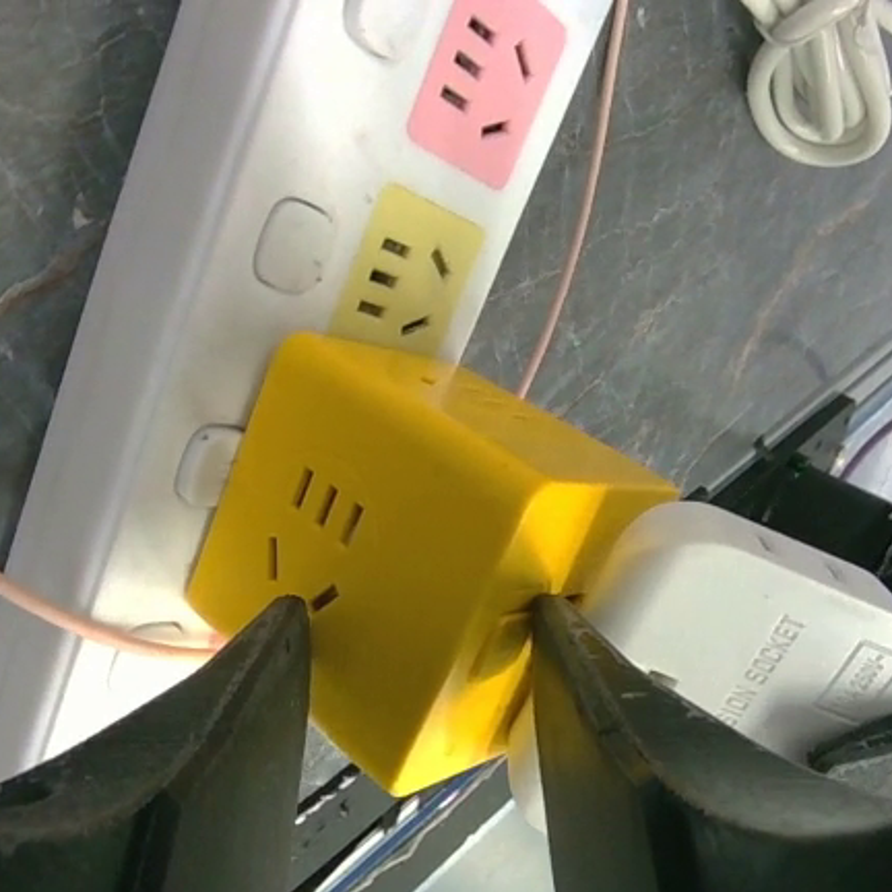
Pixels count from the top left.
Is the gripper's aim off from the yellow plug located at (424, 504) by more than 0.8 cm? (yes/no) yes
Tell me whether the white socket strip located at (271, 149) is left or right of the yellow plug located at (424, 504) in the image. left
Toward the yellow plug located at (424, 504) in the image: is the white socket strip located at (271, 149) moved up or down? down
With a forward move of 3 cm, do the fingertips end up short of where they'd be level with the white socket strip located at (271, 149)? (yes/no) yes
